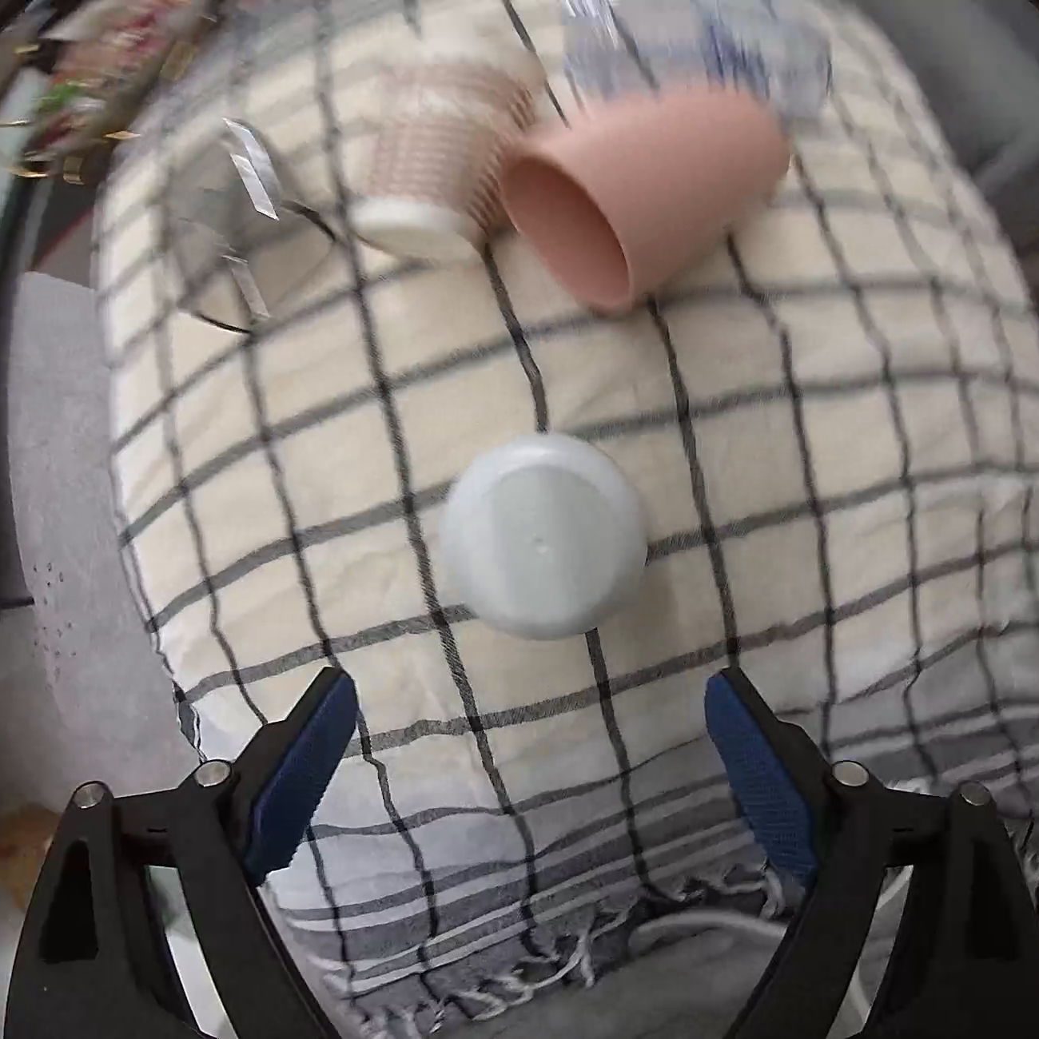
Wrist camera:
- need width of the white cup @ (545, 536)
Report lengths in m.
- Best guess: 0.061m.
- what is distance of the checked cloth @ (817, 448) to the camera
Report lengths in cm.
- The checked cloth @ (817, 448) sits about 18.8cm away.
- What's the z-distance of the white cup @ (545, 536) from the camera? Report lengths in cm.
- Maybe 13.5cm.
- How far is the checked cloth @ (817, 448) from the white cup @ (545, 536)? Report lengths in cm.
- The distance is about 13.9cm.
